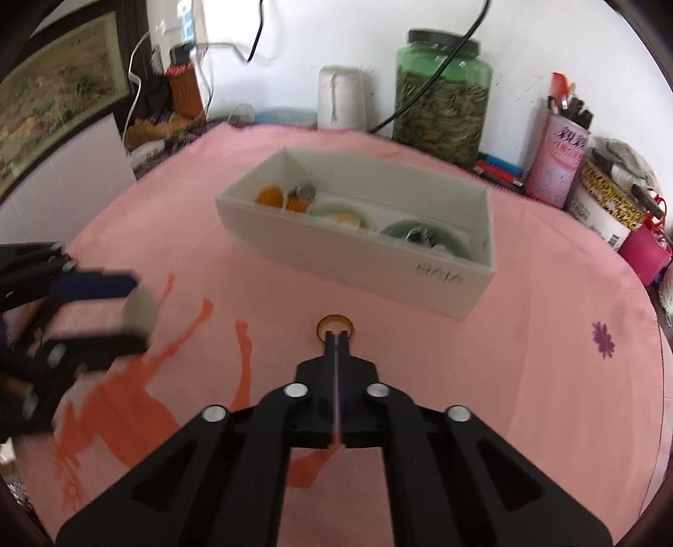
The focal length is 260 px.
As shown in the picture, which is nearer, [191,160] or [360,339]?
[360,339]

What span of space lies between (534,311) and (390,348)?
11.4 cm

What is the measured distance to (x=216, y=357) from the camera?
13.7 centimetres

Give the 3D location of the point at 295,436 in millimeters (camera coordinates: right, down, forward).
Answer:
(-12, 49, 67)

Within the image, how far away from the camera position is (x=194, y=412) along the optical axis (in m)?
0.11

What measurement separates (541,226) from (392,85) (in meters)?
0.28

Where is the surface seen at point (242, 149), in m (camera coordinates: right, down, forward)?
(-0.133, -0.184, 0.327)

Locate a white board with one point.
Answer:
(62,177)

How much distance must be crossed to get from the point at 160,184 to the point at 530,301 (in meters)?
0.44

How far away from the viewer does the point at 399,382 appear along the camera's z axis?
125 millimetres

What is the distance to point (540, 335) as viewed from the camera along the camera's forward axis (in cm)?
13.1

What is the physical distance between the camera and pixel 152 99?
1371mm

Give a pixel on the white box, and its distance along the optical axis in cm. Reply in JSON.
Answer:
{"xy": [357, 256], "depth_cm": 14.7}

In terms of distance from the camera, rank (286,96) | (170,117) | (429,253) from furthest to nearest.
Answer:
(170,117) → (286,96) → (429,253)

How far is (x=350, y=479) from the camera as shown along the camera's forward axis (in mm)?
93

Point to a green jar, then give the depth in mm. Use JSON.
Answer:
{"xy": [441, 96], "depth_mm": 205}

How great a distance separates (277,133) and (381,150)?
0.16m

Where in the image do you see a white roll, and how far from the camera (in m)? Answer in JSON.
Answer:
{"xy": [341, 99], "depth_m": 0.290}

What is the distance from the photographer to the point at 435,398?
11.7 centimetres

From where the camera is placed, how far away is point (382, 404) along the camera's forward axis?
7.4cm

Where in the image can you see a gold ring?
(334, 327)

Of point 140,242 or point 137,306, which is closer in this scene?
point 137,306
